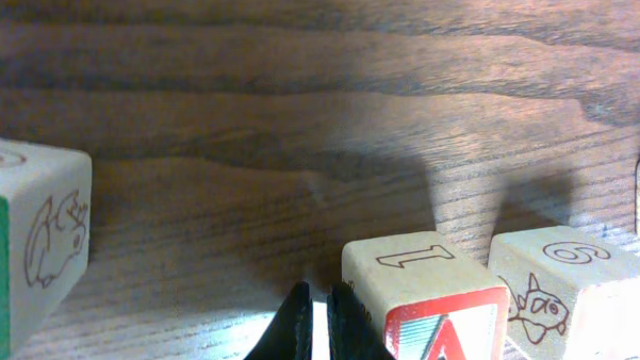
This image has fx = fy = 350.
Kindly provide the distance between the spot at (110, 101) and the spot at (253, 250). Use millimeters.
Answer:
48
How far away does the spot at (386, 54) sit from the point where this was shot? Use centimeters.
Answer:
8.5
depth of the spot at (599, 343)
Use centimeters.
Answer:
8.6
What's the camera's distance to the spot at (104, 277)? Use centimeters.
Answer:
8.3
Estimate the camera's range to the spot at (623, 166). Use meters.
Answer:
0.112
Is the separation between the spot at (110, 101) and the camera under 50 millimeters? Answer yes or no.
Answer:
No
